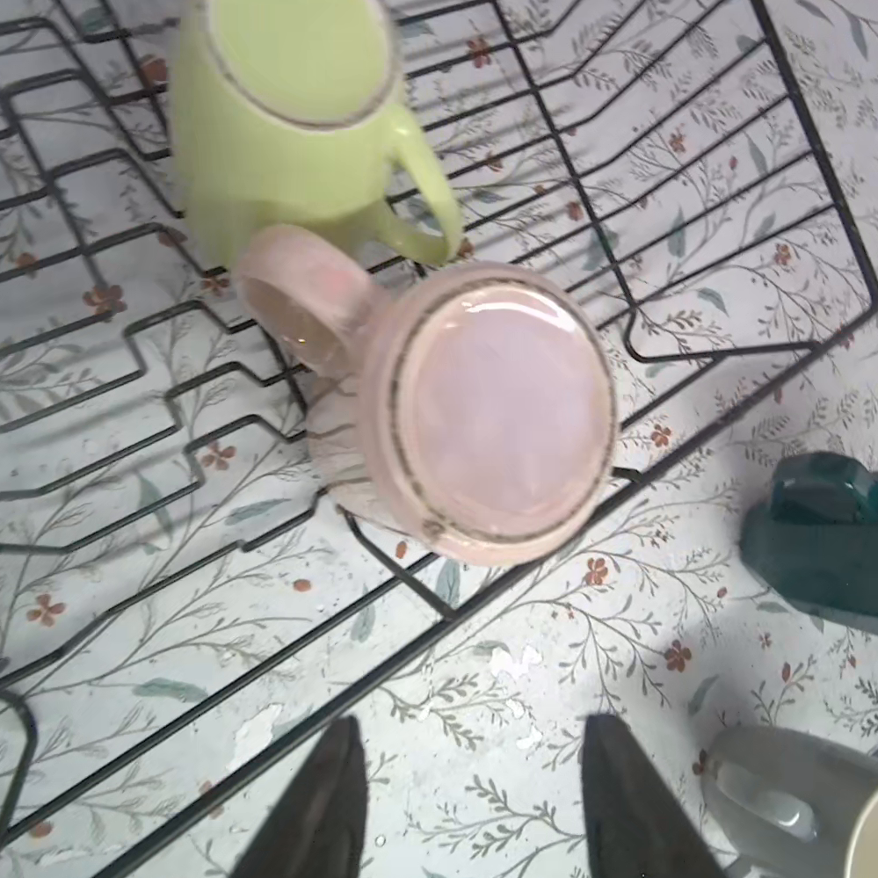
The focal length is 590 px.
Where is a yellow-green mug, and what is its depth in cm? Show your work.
Position in the image: (294, 126)
Opposite edges: (169, 103), (404, 98)
Size in pixels = √((404 − 169)² + (103 − 98)²) = 235 px
Real size ≈ 7.3 cm
Depth = focal length × real size ÷ size in pixels = 590 × 7.3 ÷ 235 = 18.3 cm
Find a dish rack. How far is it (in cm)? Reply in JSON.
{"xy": [587, 3], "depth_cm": 37.6}
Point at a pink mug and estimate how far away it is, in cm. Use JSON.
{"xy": [464, 420], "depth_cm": 16.5}
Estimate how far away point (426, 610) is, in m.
0.301
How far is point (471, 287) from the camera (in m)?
0.169
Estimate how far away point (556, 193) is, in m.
0.354
